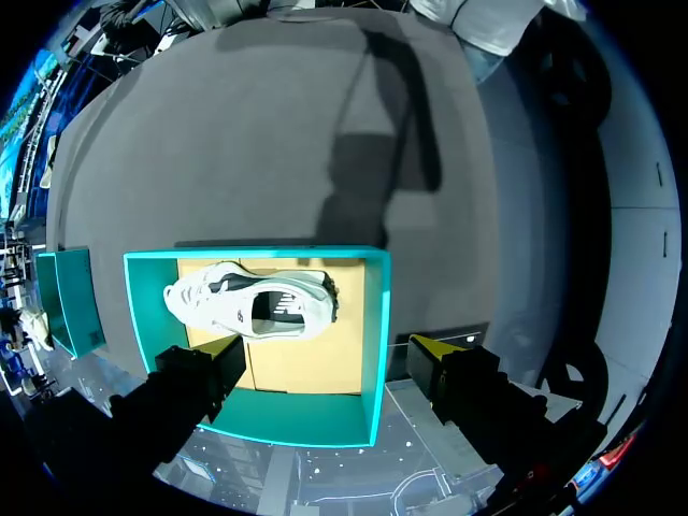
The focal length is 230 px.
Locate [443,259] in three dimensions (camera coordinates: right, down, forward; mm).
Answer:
(190, 4, 376)

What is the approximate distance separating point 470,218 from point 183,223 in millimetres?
543

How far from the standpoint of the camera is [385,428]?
40.4 centimetres

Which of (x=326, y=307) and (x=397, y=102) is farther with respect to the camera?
(x=397, y=102)

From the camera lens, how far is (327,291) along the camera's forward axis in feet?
1.02

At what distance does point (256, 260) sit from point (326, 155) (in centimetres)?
21.2

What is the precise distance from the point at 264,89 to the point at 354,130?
200 millimetres

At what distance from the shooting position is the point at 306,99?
0.34m

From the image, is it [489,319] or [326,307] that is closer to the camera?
[326,307]

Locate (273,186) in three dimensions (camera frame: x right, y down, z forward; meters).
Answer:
(-0.106, -0.119, 0.358)

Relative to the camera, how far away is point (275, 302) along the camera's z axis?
33.1 centimetres

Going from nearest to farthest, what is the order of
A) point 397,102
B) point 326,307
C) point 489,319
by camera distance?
1. point 326,307
2. point 397,102
3. point 489,319

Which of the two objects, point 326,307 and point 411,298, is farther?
point 411,298

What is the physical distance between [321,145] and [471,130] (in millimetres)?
308

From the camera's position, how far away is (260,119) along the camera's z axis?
345 mm

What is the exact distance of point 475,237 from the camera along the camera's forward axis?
0.37m

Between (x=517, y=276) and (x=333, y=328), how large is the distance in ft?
1.35

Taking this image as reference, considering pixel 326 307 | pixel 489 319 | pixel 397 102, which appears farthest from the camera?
pixel 489 319

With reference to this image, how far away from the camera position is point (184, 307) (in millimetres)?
299

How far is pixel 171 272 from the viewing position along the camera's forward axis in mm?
346

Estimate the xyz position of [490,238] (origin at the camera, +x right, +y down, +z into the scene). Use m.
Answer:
(0.303, -0.038, 0.374)

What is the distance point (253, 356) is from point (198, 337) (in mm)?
123

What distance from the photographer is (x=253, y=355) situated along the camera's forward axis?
38.1cm
